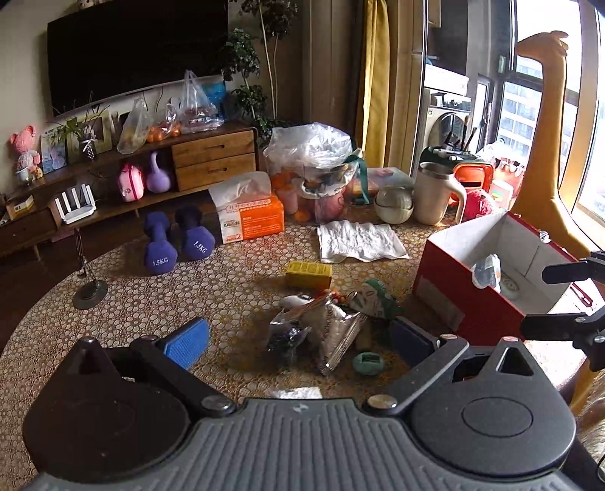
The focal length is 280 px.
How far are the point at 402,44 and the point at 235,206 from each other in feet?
5.259

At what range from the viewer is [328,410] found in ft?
0.185

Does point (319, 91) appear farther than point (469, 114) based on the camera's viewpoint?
No

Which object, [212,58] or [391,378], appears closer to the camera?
[391,378]

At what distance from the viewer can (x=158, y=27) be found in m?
1.137

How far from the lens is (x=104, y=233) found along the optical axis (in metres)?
1.485

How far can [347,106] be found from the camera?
165.0 cm

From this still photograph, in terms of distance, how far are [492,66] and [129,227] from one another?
3.366 metres

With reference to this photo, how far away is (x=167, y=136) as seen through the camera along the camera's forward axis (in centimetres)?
145.9

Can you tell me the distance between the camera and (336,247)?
1.811 feet

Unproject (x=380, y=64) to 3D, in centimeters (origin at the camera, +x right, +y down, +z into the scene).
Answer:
(48.9, -112.3, 138.7)

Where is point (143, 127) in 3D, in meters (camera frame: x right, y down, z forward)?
(-0.868, -0.691, 1.300)

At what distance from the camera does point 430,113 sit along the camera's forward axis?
1.674m

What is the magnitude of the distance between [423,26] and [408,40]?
5.91 inches

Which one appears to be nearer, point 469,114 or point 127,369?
point 127,369

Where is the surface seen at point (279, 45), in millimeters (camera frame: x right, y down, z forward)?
(-131, -1338, 1485)

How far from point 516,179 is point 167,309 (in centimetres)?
281.8

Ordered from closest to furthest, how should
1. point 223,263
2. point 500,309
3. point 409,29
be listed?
point 500,309, point 223,263, point 409,29

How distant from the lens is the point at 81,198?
1.411m

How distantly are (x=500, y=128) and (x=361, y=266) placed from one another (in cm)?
300.2

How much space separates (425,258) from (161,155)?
159.4cm

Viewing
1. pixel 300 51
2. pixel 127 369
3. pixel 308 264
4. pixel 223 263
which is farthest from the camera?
pixel 300 51

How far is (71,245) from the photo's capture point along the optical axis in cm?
140.3
